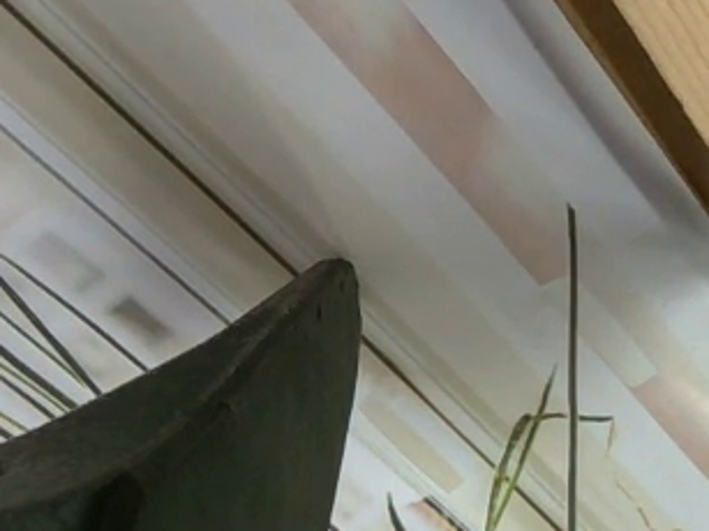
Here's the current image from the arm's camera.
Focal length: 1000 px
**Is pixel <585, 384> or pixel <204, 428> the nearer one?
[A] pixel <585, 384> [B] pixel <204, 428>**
[B] pixel <204, 428>

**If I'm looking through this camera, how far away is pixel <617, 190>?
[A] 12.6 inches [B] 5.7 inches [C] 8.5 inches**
[B] 5.7 inches

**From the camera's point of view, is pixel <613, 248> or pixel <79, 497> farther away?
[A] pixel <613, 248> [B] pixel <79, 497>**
[A] pixel <613, 248>

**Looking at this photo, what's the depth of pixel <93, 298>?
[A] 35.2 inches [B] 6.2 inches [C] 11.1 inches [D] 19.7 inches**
[B] 6.2 inches

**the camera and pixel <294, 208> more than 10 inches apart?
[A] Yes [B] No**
[B] No

